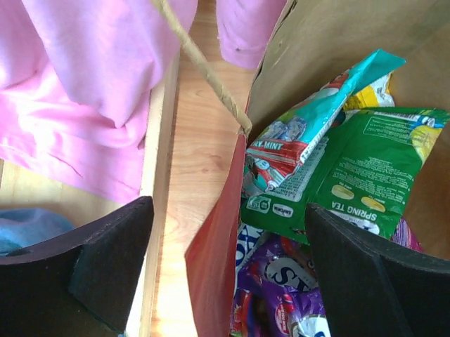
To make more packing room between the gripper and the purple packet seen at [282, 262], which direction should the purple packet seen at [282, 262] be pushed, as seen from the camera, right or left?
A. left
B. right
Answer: B.
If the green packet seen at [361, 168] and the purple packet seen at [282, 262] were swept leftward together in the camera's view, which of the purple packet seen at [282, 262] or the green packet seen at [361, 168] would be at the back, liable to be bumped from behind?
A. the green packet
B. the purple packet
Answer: A.
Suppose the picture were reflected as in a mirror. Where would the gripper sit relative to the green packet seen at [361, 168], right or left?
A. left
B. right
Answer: B.
